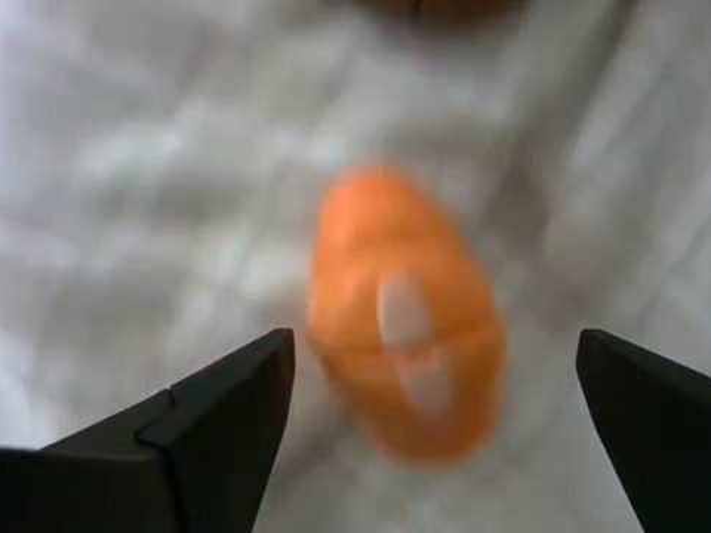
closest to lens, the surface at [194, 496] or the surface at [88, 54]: The surface at [194, 496].
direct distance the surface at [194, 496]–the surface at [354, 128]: 9.3 cm.
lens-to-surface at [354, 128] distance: 12.7 cm.
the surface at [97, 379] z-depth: 12.9 cm.
